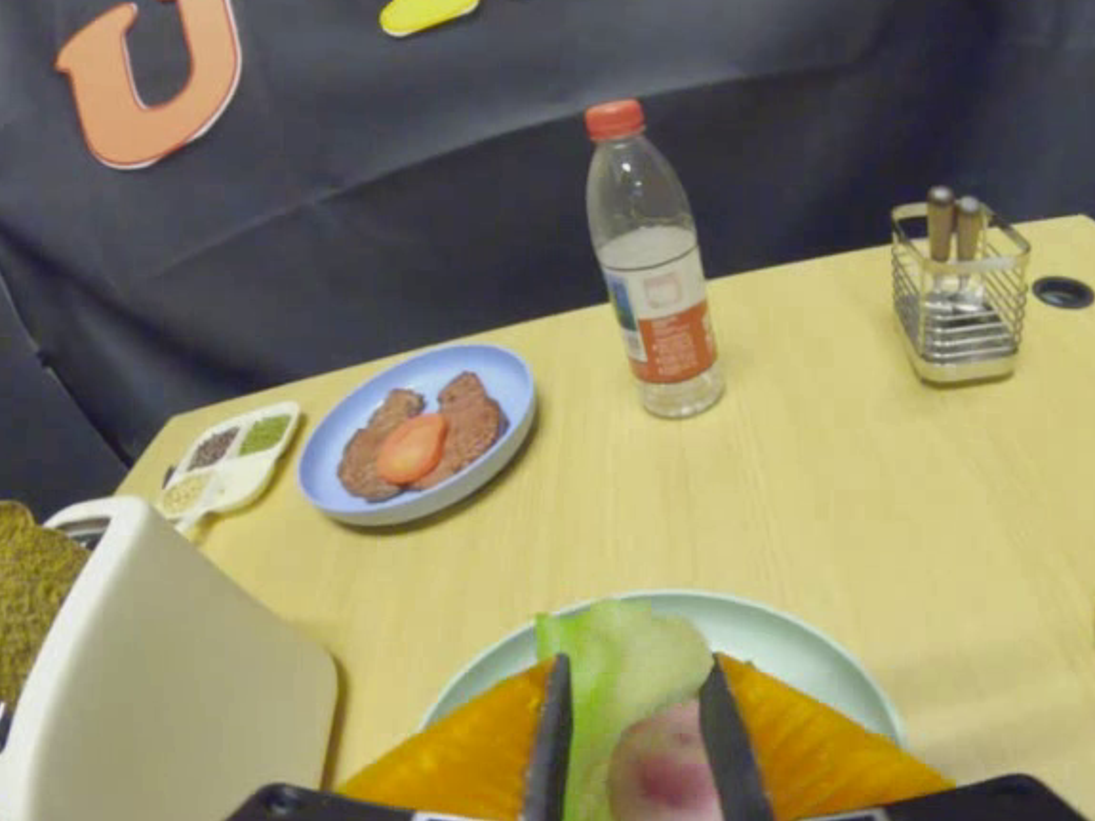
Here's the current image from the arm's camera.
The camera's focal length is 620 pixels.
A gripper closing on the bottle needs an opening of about 59mm.
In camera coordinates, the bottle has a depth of 340mm.
